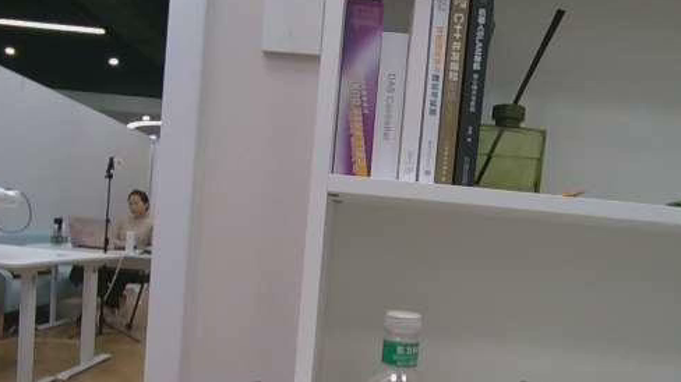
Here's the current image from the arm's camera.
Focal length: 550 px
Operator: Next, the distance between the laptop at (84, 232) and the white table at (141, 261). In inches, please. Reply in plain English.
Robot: The white table at (141, 261) lies at a distance from the laptop at (84, 232) of about 18.9 inches.
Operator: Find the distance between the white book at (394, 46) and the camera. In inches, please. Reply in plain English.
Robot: The camera's distance to the white book at (394, 46) comes out to 24.2 inches.
